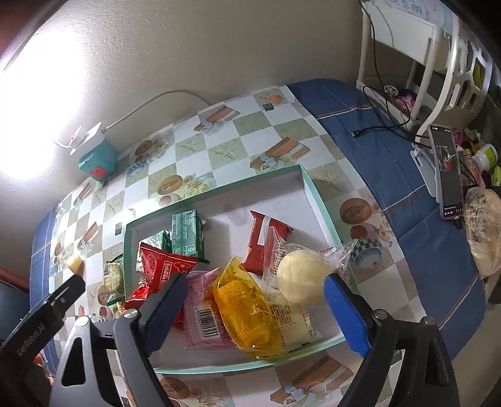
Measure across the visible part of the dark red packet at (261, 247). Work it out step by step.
Physical size ≈ 6.7 cm
Edge pixels: (253, 272), (272, 218)
Apparent size = √((272 − 253)² + (272 − 218)²) = 57 px
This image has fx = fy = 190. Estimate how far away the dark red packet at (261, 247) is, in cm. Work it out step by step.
Distance from the camera = focal length × physical size ÷ apparent size = 190 × 6.7 ÷ 57 = 22.3 cm
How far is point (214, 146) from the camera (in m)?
0.335
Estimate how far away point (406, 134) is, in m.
0.283
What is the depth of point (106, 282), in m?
0.239
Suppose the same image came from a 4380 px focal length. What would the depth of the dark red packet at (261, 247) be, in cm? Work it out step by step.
Distance from the camera = focal length × physical size ÷ apparent size = 4380 × 6.7 ÷ 57 = 514.8 cm
